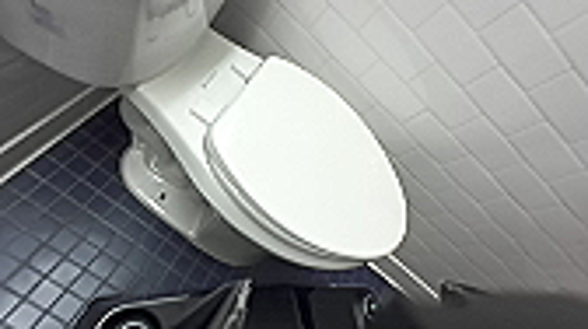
The distance between the lens and the white oval lid is 56.1cm.
The width of the white oval lid is 39.5cm.
The camera sees the toilet at a depth of 50.2cm.
